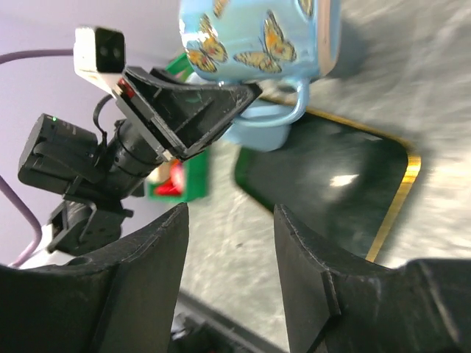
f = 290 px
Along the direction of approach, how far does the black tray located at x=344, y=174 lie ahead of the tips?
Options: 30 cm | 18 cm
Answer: 18 cm
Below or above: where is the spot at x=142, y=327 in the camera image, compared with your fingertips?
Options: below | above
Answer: below
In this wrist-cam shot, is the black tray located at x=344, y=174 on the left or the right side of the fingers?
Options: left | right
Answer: right
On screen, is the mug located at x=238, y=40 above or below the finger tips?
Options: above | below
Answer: above
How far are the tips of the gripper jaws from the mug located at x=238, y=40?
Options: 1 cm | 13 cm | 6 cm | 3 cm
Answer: 13 cm
